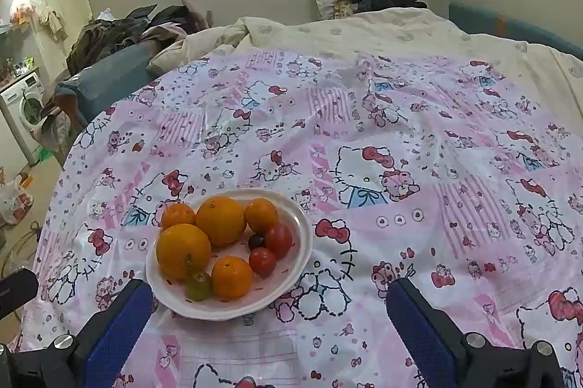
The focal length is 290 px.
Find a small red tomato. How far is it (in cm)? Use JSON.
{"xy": [263, 260], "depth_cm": 29.4}
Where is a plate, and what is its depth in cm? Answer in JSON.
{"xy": [207, 307], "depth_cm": 27.7}
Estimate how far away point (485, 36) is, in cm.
68.5
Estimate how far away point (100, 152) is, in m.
0.50
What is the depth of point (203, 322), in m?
0.27
